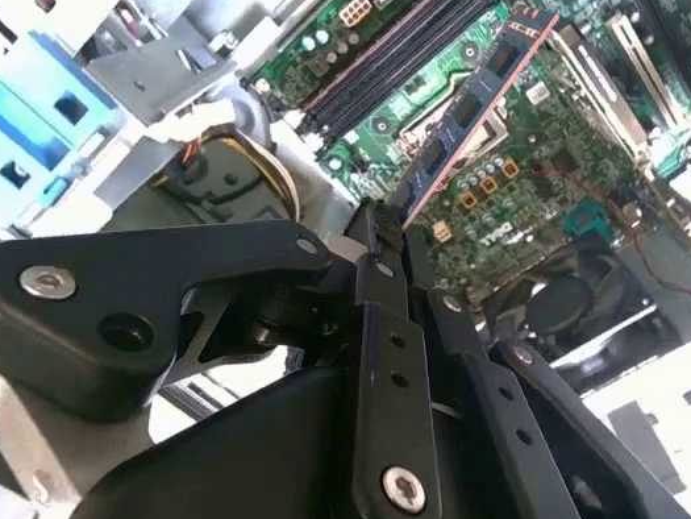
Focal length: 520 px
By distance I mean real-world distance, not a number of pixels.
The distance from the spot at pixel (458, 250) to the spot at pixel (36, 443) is 14.4 in.
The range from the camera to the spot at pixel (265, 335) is 4.2 in.
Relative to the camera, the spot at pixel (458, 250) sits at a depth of 16.0 in.
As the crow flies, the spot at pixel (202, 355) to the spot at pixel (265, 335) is 0.5 in.
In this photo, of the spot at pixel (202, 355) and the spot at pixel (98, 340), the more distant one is the spot at pixel (202, 355).
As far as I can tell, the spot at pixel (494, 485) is 2.8 in from the camera.
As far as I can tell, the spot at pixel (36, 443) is 2.5 in from the camera.
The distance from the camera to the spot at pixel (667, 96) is 13.1 in.
